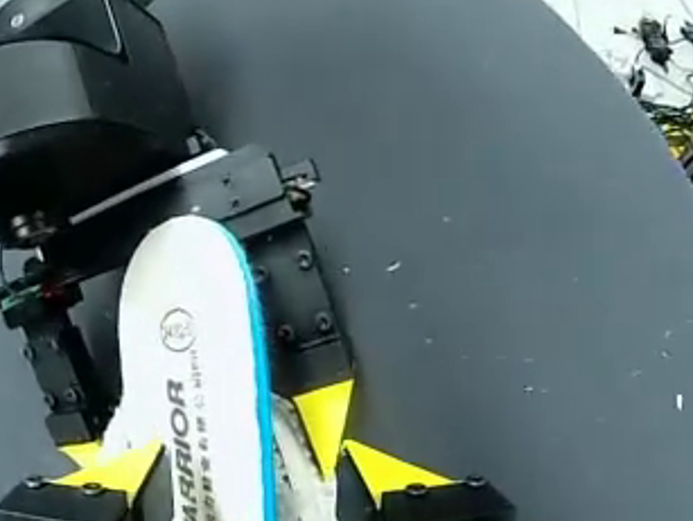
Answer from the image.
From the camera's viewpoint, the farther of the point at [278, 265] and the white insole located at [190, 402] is the point at [278, 265].
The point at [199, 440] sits 11.7 cm from the camera.
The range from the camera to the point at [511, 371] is 16.9 cm.
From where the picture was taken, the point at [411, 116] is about 22.2 cm away.
